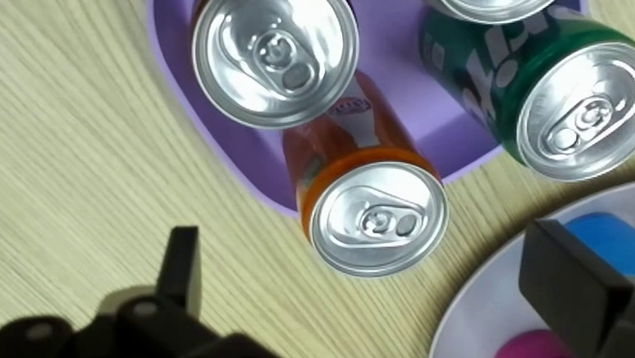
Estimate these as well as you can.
The estimated depth of the surface at [192, 253] from the camera is 13.9 cm.
The surface at [623, 204] and the surface at [316, 107] sit about 25.4 cm from each other.
Along the camera's viewing axis, the surface at [399, 342] is 41.6 cm out.
The camera is separated from the surface at [548, 286] by 15.6 cm.
The depth at the surface at [10, 4] is 26.9 cm.
The camera sees the surface at [316, 107] at a depth of 20.4 cm.
